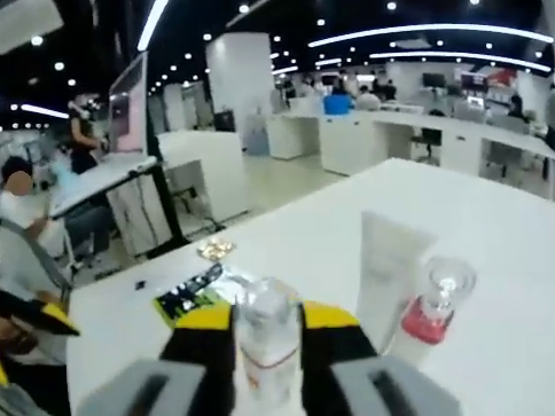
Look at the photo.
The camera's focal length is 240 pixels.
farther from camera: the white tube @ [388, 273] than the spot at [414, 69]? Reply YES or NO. NO
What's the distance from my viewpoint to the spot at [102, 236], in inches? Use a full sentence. The spot at [102, 236] sits 60.2 inches from the camera.
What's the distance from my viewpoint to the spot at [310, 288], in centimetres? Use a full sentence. The spot at [310, 288] lies at roughly 34.8 centimetres from the camera.
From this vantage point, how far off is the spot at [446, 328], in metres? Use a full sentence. The spot at [446, 328] has a depth from the camera of 0.121 metres.
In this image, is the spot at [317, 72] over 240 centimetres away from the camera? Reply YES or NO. YES
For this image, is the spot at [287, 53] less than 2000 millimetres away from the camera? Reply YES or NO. NO
